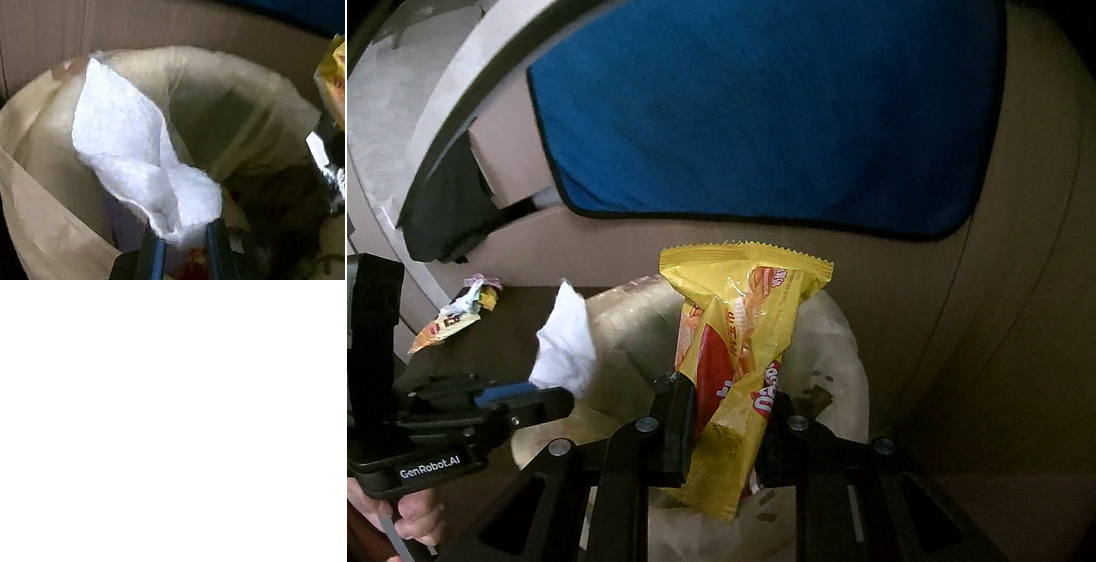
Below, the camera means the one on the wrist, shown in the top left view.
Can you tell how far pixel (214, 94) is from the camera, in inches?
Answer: 10.1
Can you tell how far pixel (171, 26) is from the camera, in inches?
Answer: 9.6
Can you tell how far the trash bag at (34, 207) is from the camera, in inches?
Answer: 4.7
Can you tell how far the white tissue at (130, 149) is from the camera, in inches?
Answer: 4.6
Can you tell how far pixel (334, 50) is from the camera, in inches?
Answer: 6.3
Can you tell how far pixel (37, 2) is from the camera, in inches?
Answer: 7.6
